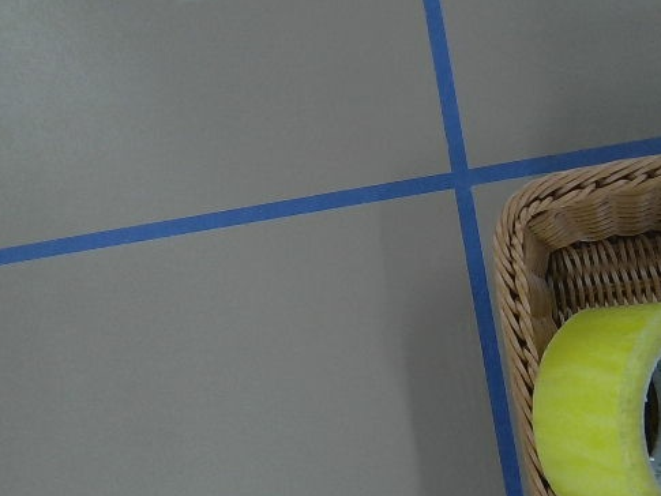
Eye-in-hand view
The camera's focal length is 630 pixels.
Operator: From this vantage point, how far off is point x=258, y=55? Roughly is fine. Write numbers in words.
Robot: forty-one centimetres
Operator: Distance from camera to point x=461, y=240: does it exceed 20 centimetres? Return a boolean.
Robot: true
Operator: I'd like the distance from the camera to point x=94, y=330. Roughly is fine. Write numbers in words.
Robot: forty centimetres
